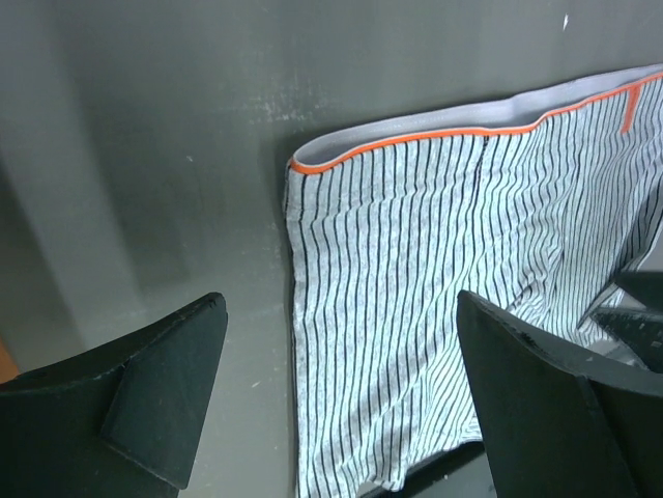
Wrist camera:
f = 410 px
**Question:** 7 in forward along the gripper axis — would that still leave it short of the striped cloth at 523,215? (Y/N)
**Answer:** N.

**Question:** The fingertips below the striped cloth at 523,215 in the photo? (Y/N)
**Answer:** Y.

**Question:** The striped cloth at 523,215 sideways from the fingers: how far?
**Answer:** 4.5 in to the right.

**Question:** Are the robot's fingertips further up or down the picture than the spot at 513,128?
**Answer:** Down.

